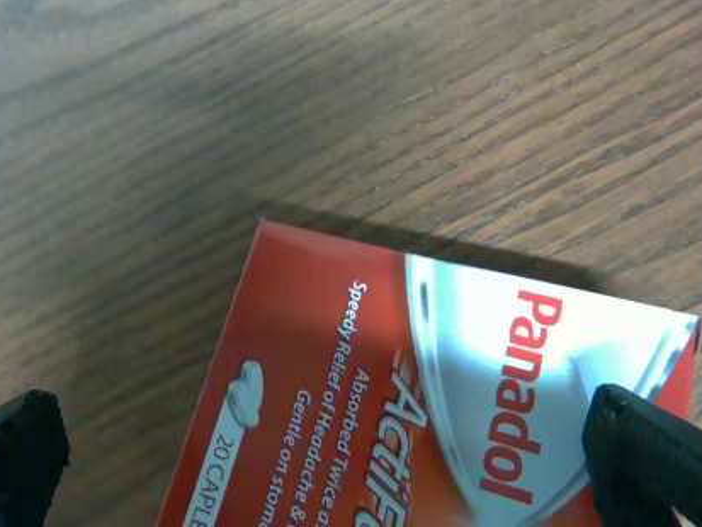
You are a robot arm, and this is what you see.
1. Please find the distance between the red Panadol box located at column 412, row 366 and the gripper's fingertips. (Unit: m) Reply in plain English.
About 0.022 m straight-line.
